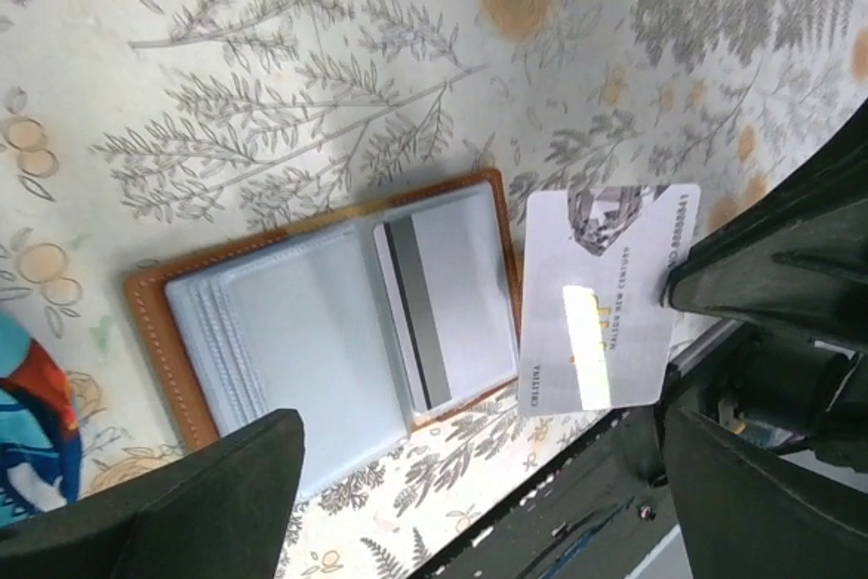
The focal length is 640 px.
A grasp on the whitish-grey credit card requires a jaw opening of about 0.05 meters.
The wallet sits 0.24 meters from the camera.
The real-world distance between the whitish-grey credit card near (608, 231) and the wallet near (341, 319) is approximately 0.11 meters.
